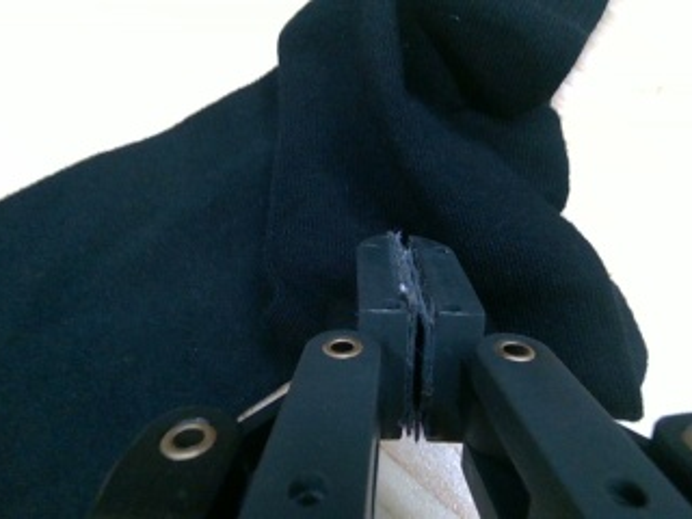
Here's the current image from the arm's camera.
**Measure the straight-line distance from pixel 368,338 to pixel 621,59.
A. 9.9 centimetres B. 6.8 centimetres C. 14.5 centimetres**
C

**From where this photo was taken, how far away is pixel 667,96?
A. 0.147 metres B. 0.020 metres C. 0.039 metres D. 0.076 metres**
A

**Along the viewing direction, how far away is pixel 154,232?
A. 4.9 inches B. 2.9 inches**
A

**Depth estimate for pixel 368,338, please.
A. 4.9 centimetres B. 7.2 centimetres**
B

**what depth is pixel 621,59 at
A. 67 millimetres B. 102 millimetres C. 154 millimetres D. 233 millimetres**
C

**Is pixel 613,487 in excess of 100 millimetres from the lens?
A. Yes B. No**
B

